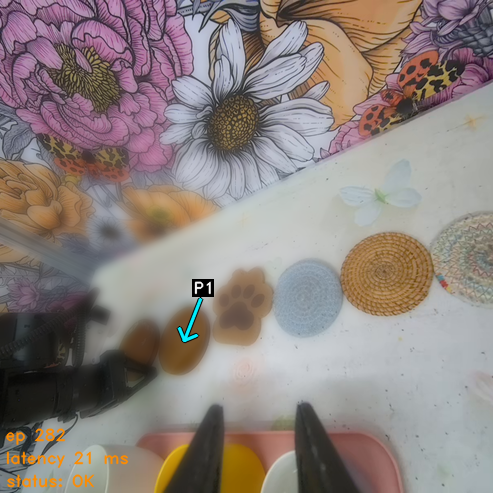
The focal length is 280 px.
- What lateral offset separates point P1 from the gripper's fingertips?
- left 122 millimetres
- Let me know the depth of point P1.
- 476 millimetres
